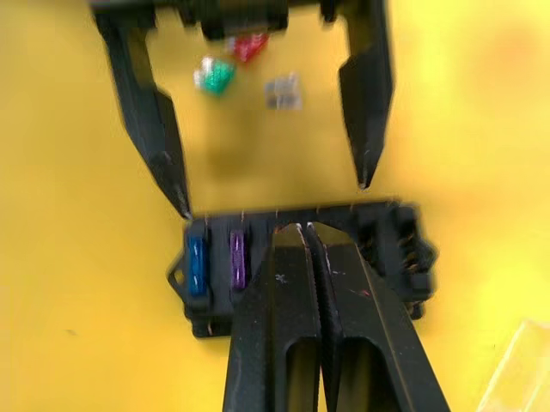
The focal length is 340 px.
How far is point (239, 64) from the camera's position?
17.9cm

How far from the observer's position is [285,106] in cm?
17.1

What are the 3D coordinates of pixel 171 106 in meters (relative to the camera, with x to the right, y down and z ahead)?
(-0.041, -0.039, 0.135)

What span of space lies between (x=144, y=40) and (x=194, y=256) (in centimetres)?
8.8

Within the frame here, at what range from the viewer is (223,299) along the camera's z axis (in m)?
0.125

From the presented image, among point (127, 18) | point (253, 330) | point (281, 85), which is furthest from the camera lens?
point (281, 85)

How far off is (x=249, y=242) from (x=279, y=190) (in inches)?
1.39

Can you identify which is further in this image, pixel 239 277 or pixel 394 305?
pixel 239 277

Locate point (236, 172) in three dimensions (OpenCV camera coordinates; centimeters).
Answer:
(-1.8, -1.4, 16.1)

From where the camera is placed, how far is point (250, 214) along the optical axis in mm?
135

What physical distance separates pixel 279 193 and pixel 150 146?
60 millimetres

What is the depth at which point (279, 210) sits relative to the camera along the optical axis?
0.444 ft

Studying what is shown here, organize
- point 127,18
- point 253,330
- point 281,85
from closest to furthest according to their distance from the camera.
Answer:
1. point 253,330
2. point 127,18
3. point 281,85

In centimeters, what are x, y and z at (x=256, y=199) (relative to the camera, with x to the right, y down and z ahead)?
(-0.8, -0.2, 15.6)

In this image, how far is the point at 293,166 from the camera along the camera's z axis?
0.161m

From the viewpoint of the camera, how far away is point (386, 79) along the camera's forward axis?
12.3 cm

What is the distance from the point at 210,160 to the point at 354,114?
7.1cm

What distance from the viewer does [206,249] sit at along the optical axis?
5.14 inches

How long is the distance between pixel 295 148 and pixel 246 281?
7.1cm

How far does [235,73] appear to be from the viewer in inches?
6.99

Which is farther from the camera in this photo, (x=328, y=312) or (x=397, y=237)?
(x=397, y=237)

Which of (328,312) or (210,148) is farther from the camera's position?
(210,148)

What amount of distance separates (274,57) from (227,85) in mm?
30
